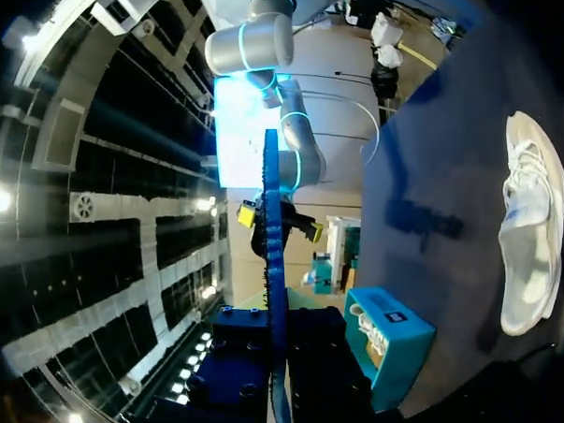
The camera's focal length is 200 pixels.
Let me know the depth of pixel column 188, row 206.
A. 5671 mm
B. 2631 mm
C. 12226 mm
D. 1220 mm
A. 5671 mm
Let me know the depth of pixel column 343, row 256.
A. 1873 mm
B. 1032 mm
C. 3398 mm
A. 1873 mm
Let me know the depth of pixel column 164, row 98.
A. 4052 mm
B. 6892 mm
A. 4052 mm
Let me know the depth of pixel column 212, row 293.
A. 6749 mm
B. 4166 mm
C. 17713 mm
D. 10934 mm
A. 6749 mm
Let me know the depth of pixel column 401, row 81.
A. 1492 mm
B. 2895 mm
A. 1492 mm
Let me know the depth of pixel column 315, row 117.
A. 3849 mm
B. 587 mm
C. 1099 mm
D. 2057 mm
D. 2057 mm
